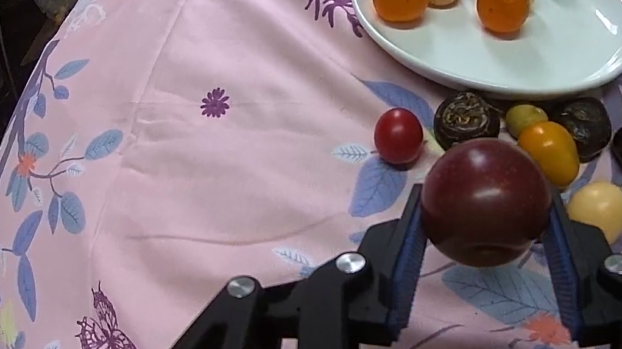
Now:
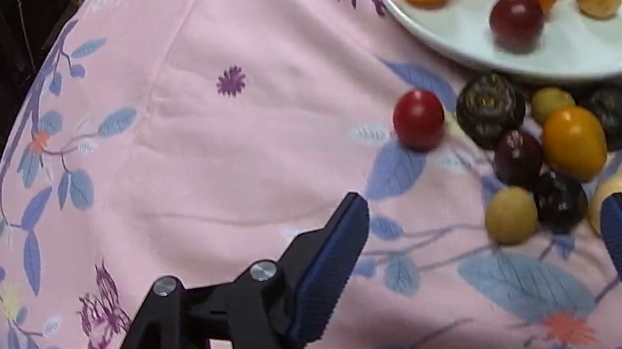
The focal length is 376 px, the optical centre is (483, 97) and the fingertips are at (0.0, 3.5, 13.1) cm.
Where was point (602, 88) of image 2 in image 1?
[574, 101]
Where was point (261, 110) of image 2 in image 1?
[246, 131]
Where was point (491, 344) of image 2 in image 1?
[479, 347]
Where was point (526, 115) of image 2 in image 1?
[501, 130]
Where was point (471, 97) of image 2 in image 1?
[447, 115]
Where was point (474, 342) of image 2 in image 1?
[462, 346]
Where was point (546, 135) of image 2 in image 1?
[520, 149]
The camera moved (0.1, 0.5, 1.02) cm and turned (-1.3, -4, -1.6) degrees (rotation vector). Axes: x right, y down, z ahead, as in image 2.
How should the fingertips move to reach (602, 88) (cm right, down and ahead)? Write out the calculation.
Match in image 1: (574, 101)
Lens distortion: small
Corrected for the turn = (574, 101) rotated by (1.3, 4, 1.6) degrees = (602, 95)
Parallax in y = 95 - 88 = 7 px, too small to triangulate
Depth by eye ~ 24.2 cm
Right of the camera ~ 8.0 cm
Down from the camera ~ -0.6 cm
Offset = (right, down, depth) - fingertips = (8.0, -0.6, 24.2) - (0.0, 3.5, 13.1) = (8.0, -4.1, 11.1) cm
Between the fingers? no
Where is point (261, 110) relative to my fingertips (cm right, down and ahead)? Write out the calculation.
Match in image 1: (246, 131)
Lens distortion: too large to triangulate
Depth by eye ~ 21.5 cm
Right of the camera ~ -14.5 cm
Down from the camera ~ 0.9 cm
Offset = (right, down, depth) - fingertips = (-14.5, 0.9, 21.5) - (0.0, 3.5, 13.1) = (-14.5, -2.6, 8.4) cm
Between the fingers? no
